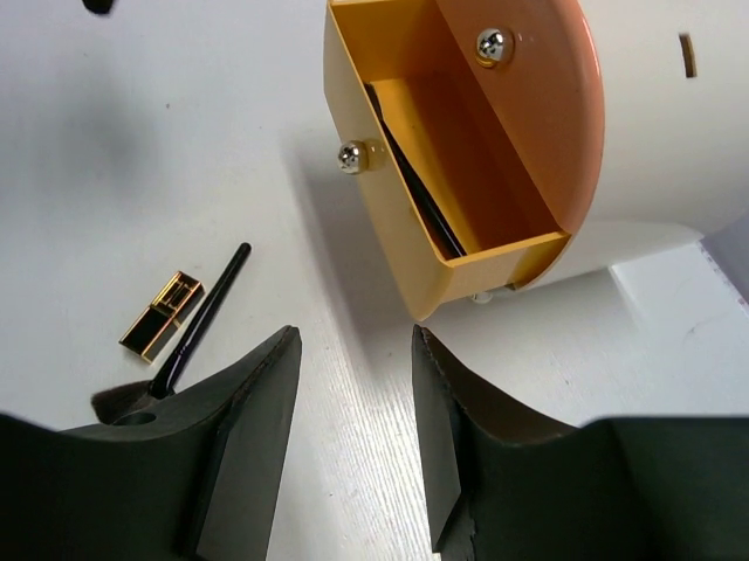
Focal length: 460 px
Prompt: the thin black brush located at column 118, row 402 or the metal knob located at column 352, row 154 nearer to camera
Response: metal knob

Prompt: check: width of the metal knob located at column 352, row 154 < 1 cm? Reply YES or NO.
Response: NO

